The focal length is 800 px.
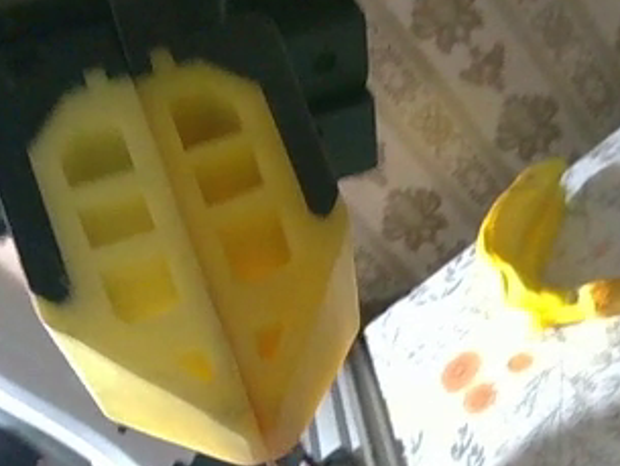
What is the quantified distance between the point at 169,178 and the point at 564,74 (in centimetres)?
67.7

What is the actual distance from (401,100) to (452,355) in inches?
9.88

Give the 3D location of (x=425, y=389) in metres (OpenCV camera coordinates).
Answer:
(0.090, 0.121, 0.604)

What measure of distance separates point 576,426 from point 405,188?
0.35 meters

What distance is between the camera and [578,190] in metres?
0.66

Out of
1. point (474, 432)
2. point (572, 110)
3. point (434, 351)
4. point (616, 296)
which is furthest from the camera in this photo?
point (572, 110)

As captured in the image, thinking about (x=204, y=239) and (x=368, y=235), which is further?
(x=368, y=235)

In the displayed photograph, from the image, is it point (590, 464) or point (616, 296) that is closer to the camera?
point (590, 464)

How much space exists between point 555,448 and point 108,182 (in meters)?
0.41

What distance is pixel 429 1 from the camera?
2.310 ft

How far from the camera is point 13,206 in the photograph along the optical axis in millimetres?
128

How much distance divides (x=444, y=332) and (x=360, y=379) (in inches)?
3.46

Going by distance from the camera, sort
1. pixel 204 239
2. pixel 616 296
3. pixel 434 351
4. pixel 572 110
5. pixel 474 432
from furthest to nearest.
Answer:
pixel 572 110, pixel 434 351, pixel 474 432, pixel 616 296, pixel 204 239

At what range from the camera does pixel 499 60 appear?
72.9 cm

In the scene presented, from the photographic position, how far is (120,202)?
0.425 ft

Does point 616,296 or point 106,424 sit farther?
point 616,296

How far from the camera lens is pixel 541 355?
0.54 meters

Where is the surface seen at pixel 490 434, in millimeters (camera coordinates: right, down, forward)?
(122, 135, 518)

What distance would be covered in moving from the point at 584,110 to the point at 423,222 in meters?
0.19

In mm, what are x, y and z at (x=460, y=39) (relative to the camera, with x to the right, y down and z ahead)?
(137, -174, 720)

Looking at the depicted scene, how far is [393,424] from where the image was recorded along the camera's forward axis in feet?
1.98

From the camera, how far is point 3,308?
0.44 m

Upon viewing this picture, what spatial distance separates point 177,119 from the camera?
138mm
